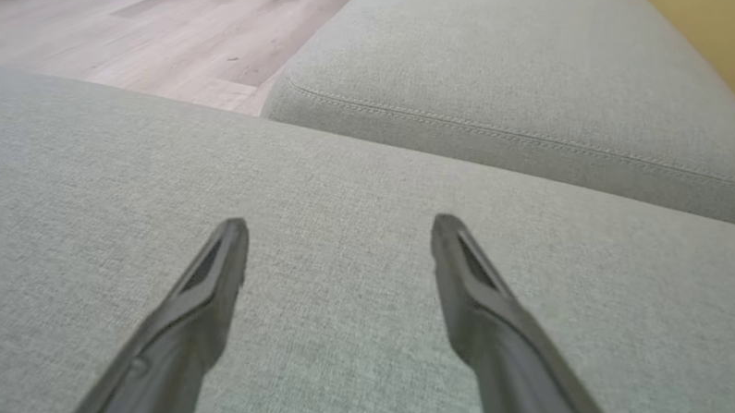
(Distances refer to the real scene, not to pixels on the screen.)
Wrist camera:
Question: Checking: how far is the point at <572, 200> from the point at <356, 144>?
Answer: 15.2 cm

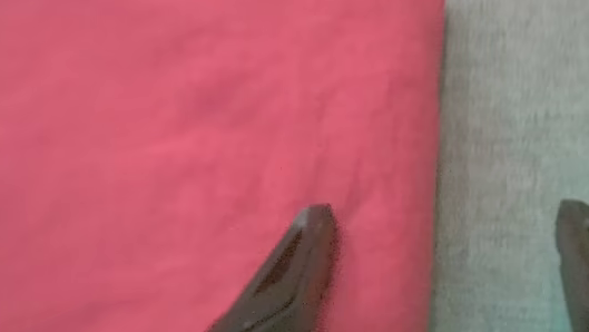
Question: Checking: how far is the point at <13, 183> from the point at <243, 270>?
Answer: 5.1 cm

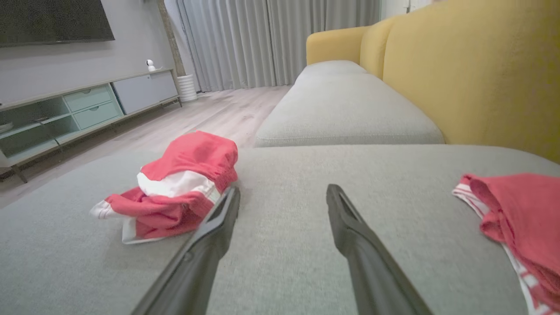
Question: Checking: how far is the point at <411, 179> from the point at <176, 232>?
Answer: 32.3 cm

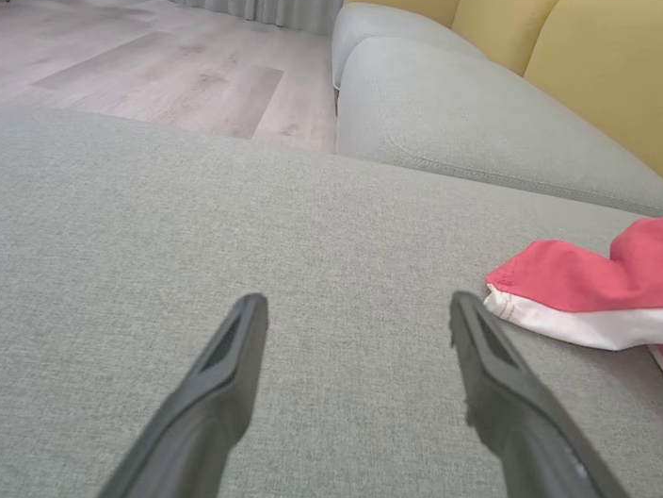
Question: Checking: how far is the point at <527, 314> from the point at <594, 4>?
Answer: 135.6 cm

